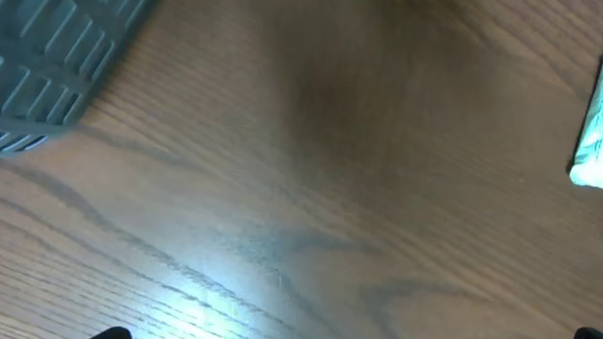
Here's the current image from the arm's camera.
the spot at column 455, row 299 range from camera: 13.2in
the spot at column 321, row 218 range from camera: 13.2in
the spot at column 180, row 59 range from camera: 13.2in
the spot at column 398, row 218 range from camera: 13.3in
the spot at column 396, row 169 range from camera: 13.3in
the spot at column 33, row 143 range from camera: 12.3in
